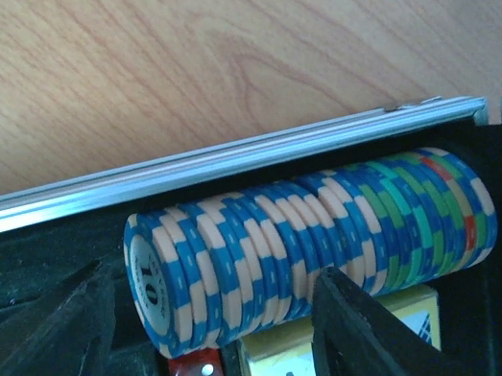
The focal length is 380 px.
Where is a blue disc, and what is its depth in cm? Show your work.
Pixel: (156, 279)
Edge pixels: (138, 214), (178, 355)
Span in the image = sqrt((178 - 138)^2 + (355 - 214)^2) = 147 px
True span: about 3.6 cm
Distance from the camera = focal length * true span / span in the image = 380 * 3.6 / 147 = 9.3 cm
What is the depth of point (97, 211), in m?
0.12
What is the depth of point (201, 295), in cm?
8.6
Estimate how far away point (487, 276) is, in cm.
11.1
